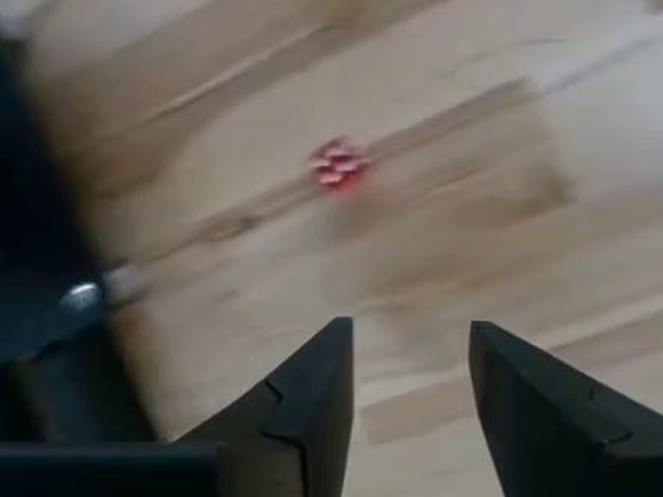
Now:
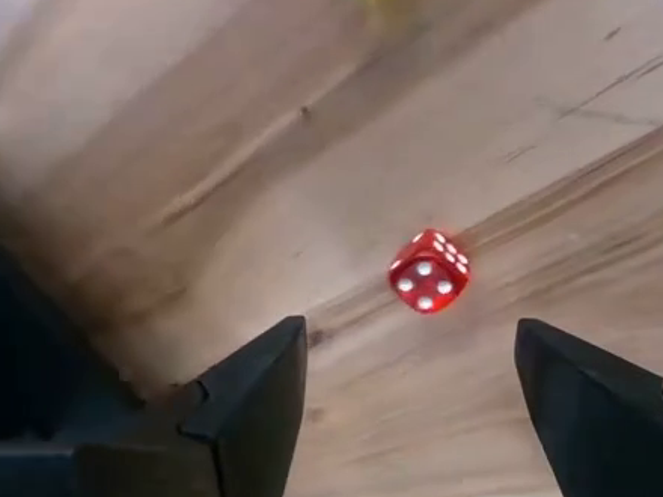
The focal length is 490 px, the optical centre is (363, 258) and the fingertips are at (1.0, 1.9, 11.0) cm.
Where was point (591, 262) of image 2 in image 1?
[444, 178]
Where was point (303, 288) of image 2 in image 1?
[247, 181]
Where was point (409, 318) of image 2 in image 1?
[321, 209]
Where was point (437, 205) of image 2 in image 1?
[352, 126]
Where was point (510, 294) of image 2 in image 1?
[393, 195]
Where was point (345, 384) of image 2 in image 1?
[262, 267]
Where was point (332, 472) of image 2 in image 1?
[234, 354]
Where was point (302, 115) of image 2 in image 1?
[274, 53]
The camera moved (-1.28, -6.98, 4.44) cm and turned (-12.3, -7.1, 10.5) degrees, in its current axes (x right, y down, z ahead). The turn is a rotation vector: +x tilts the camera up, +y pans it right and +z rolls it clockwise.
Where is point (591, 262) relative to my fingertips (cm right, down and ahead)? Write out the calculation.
Same point in image 1: (444, 178)
Lens distortion: small
Corrected for the turn = (444, 178) rotated by (12.3, 7.1, -10.5) degrees = (488, 40)
Parallax in y = 40 - 262 = -222 px
Pixels from centre = 40 - 258 = -218 px
Depth = (focal length * move down - pixels from centre * move ahead) / parallax = (490 * (-6.98) - (-218) * 4.44) / (-222) = (-3420.2 - (-967.92)) / (-222) = -2452.28 / (-222) = 11.0 cm
Right of the camera = (x - centre x) * depth / focal length = (591 - 363) * 11.0 / 490 = 5.1 cm
Down from the camera = (y - centre y) * depth / focal length = (262 - 258) * 11.0 / 490 = 0.1 cm
Offset = (right, down, depth) - fingertips = (5.1, 0.1, 11.0) - (1.0, 1.9, 11.0) = (4.1, -1.8, 0.0) cm
Between the fingers? maybe
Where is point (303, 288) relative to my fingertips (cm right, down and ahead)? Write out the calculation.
Same point in image 1: (247, 181)
Lens distortion: small
Corrected for the turn = (247, 181) rotated by (12.3, 7.1, -10.5) degrees = (283, 90)
Parallax in y = 90 - 288 = -198 px
Pixels from centre = 90 - 258 = -168 px
Depth = (focal length * move down - pixels from centre * move ahead) / parallax = (490 * (-6.98) - (-168) * 4.44) / (-198) = (-3420.2 - (-745.92)) / (-198) = -2674.28 / (-198) = 13.5 cm
Right of the camera = (x - centre x) * depth / focal length = (303 - 363) * 13.5 / 490 = -1.7 cm
Down from the camera = (y - centre y) * depth / focal length = (288 - 258) * 13.5 / 490 = 0.8 cm
Offset = (right, down, depth) - fingertips = (-1.7, 0.8, 13.5) - (1.0, 1.9, 11.0) = (-2.7, -1.1, 2.5) cm
Between the fingers? no
